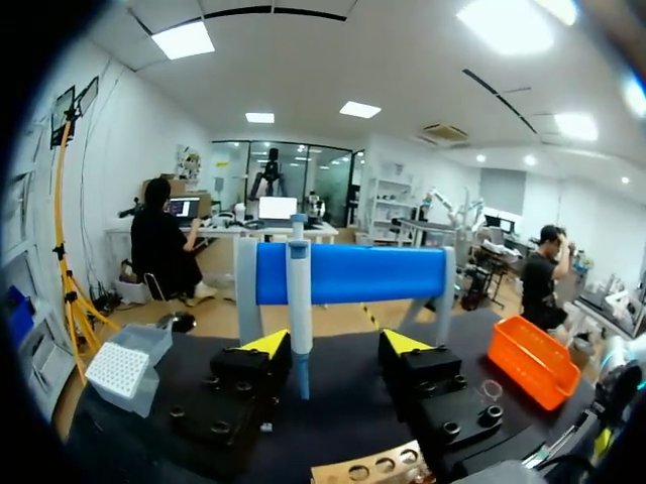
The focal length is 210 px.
Q: How far into the scene is the spot at (282,91), counting from the camera? Answer in a sentence.
A: Looking through the camera, the spot at (282,91) is about 259 cm away.
Q: In terms of distance from the camera, by what margin does the spot at (458,285) exceed the spot at (396,432)? Answer in a sentence.
A: Subtracting the depth of the spot at (396,432) from that of the spot at (458,285) gives 203 cm.
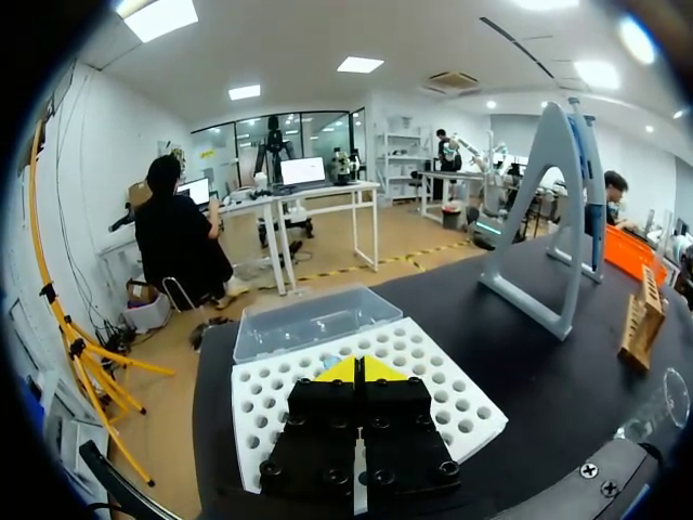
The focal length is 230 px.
Q: How far into the scene is the spot at (251,363), counting from the camera? Answer in a sentence.
A: Looking through the camera, the spot at (251,363) is about 13 cm away.
Q: In terms of distance from the camera, by what margin does the spot at (434,86) exceed the spot at (445,235)? Answer in a sentence.
A: Subtracting the depth of the spot at (445,235) from that of the spot at (434,86) gives 47 cm.
